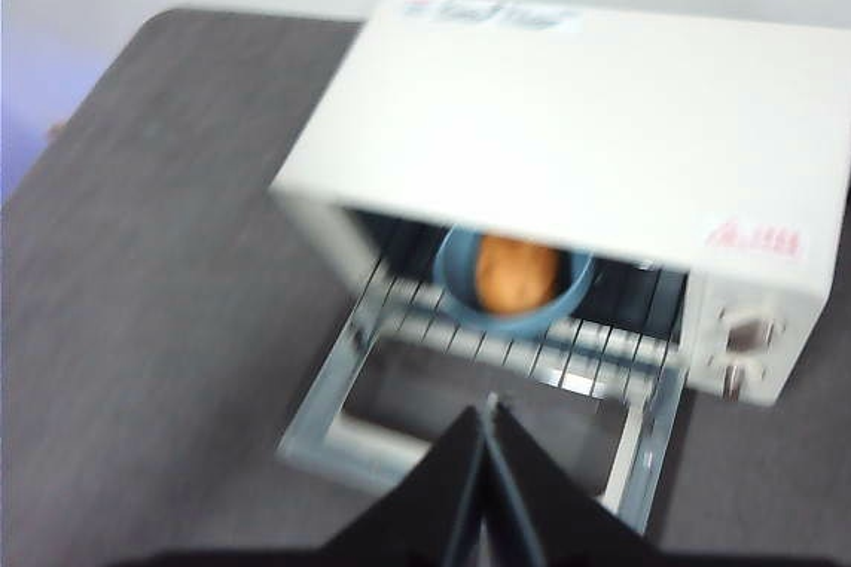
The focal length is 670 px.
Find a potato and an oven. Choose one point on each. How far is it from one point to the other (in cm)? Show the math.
Potato: at (516, 276), depth: about 46.8 cm
Oven: at (594, 133), depth: about 42.4 cm
Gap across the image: about 10.1 cm
Depth gap = 46.8 - 42.4 = 4.4 cm
Straight-line distance = sqrt(gap across the image^2 + depth gap^2) = sqrt(10.1^2 + 4.4^2) = 11.0 cm
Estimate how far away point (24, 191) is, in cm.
80.9
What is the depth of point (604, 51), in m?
0.46
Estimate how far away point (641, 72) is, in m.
0.44
